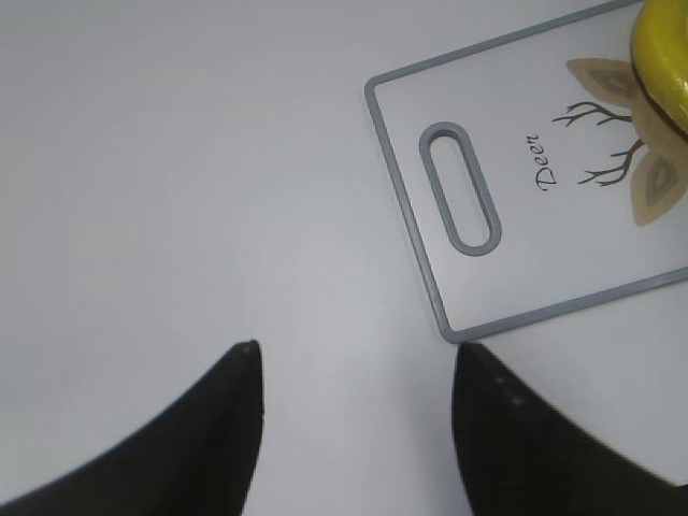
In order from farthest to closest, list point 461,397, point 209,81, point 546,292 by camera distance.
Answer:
point 209,81, point 546,292, point 461,397

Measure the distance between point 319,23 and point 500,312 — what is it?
0.941ft

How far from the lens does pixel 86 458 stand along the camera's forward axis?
410 millimetres

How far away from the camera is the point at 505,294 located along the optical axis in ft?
1.284

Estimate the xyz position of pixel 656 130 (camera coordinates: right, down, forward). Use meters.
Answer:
(0.233, -0.083, 0.401)

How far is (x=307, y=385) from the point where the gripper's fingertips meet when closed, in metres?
0.293

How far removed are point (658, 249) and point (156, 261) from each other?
0.385 m

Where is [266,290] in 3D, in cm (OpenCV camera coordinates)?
(-6.4, 4.0, 41.9)

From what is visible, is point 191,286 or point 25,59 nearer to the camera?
point 191,286

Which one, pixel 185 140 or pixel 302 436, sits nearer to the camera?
pixel 302 436

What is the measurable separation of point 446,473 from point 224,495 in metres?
0.323

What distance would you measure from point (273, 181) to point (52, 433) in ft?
0.865

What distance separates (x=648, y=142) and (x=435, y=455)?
0.281m

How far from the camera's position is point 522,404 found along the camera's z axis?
3.50 inches

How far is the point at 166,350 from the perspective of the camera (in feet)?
1.376

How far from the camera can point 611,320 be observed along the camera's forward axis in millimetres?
384

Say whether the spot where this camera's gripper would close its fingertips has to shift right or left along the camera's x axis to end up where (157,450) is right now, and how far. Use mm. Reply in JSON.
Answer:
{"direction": "left", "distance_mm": 29}

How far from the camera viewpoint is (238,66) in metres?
0.463

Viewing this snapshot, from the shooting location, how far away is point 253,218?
0.433 meters

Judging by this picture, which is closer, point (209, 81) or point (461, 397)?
point (461, 397)

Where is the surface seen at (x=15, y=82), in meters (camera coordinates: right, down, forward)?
(-0.304, -0.146, 0.488)

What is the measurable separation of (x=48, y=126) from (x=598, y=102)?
46.4 cm

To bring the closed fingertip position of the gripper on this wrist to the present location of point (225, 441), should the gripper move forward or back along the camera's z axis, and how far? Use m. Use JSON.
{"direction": "back", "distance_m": 0.028}

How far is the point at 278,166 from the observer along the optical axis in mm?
440

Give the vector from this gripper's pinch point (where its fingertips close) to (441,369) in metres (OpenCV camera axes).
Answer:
(0.068, 0.062, 0.271)

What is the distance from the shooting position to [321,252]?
1.380 ft

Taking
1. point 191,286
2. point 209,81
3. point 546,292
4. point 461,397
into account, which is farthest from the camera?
point 209,81
